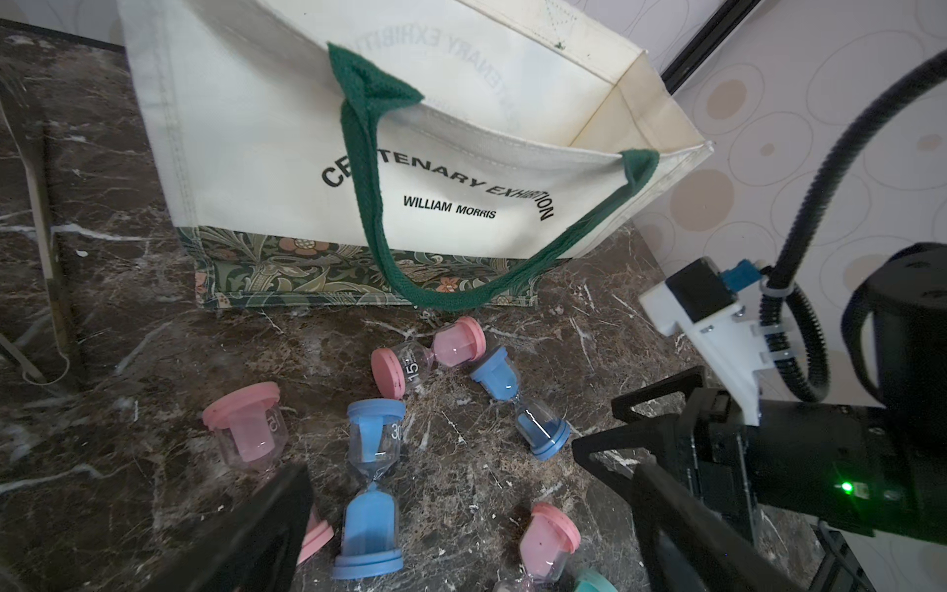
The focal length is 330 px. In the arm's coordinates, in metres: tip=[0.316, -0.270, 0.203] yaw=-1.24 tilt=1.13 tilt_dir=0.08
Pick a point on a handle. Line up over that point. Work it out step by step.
Handle: at (367, 205)
Spot straight below the gripper: (351, 514)
Gap right in the image ≈ -0.042 m, ignoring height (the point only appears right of the landing spot because of the viewpoint)
Gap up in the image ≈ 0.115 m
Image right, in the arm's axes = (cos(yaw), sin(yaw)) = (cos(-1.24), sin(-1.24)) = (0.325, -0.946)
Image up, in the arm's axes = (-sin(yaw), cos(yaw)) = (0.946, 0.325)
Move = gap right × image right + gap up × image up = -0.042 × (0.325, -0.946) + 0.115 × (0.946, 0.325) = (0.095, 0.077) m
Target = tip + move = (0.316, -0.270) + (0.095, 0.077) = (0.411, -0.193) m
Distance to move = √(0.095² + 0.077²) = 0.122 m
Lined up to begin with (within 0.02 m)? 0.122 ≥ 0.02, so no
